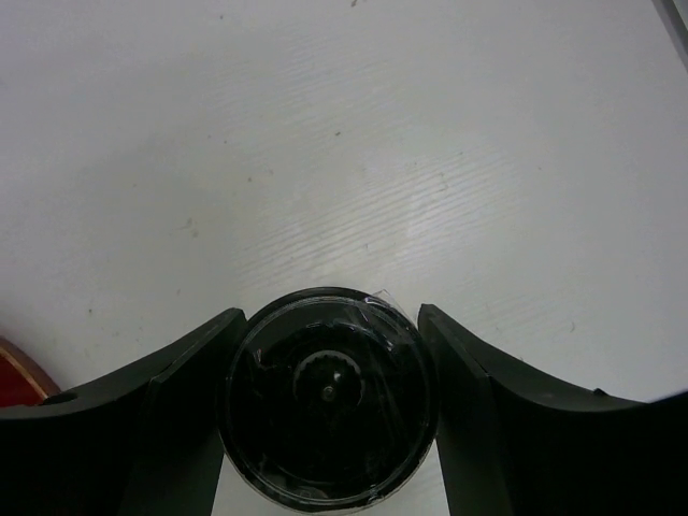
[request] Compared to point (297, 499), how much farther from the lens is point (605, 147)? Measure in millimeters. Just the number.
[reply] 166
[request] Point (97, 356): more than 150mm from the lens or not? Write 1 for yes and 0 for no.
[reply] 1
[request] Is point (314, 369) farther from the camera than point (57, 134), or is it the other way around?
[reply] point (57, 134)
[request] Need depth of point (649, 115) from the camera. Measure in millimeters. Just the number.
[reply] 272
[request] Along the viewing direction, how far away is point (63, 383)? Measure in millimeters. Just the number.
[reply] 242
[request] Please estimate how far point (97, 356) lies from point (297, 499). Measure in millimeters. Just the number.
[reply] 195
